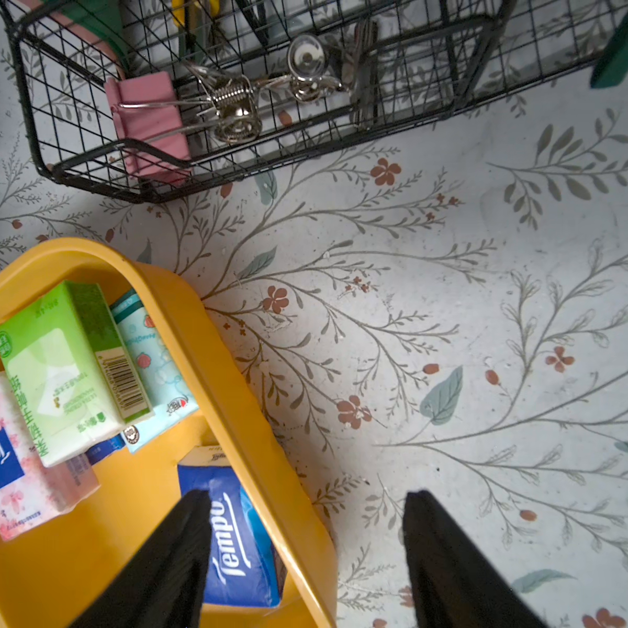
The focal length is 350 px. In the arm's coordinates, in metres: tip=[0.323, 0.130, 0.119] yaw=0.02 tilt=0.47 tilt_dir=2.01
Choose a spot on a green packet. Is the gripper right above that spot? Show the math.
Green packet: at (70, 369)
Where the gripper would land: (353, 392)
Offset right in the image ≈ -0.132 m
Offset up in the image ≈ 0.020 m
Image right, in the arm's axes = (cos(yaw), sin(yaw)) = (cos(0.02), sin(0.02)) = (1.000, 0.020)
Image up, in the arm's axes = (-sin(yaw), cos(yaw)) = (-0.020, 1.000)
Move = offset right × image right + offset up × image up = -0.132 × (1.000, 0.020) + 0.020 × (-0.020, 1.000) = (-0.132, 0.017) m
Target = tip + move = (0.323, 0.130) + (-0.132, 0.017) = (0.191, 0.147) m
Length of the move = √((-0.132)² + 0.017²) = 0.133 m
Lined up (within 0.02 m)? 0.133 ≥ 0.02, so no
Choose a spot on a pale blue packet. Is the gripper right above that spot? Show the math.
Pale blue packet: at (171, 397)
Where the gripper would land: (353, 392)
Offset right in the image ≈ -0.099 m
Offset up in the image ≈ 0.000 m
Image right, in the arm's axes = (cos(yaw), sin(yaw)) = (cos(0.02), sin(0.02)) = (1.000, 0.020)
Image up, in the arm's axes = (-sin(yaw), cos(yaw)) = (-0.020, 1.000)
Move = offset right × image right + offset up × image up = -0.099 × (1.000, 0.020) + 0.000 × (-0.020, 1.000) = (-0.099, -0.002) m
Target = tip + move = (0.323, 0.130) + (-0.099, -0.002) = (0.224, 0.128) m
Length of the move = √((-0.099)² + (-0.002)²) = 0.099 m
Lined up (within 0.02 m)? 0.099 ≥ 0.02, so no
